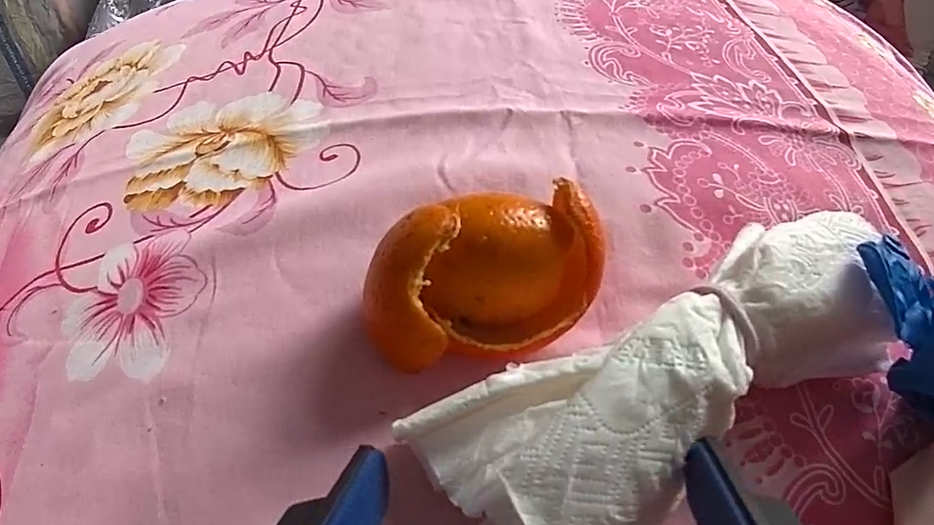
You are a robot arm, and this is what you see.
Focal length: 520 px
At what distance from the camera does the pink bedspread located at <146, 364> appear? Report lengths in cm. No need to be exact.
13 cm
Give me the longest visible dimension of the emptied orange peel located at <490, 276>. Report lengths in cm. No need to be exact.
7 cm
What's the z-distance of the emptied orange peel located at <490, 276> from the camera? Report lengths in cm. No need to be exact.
13 cm
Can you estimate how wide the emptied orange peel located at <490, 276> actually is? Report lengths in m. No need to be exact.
0.04 m
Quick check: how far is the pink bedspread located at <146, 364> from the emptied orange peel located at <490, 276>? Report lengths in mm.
115 mm
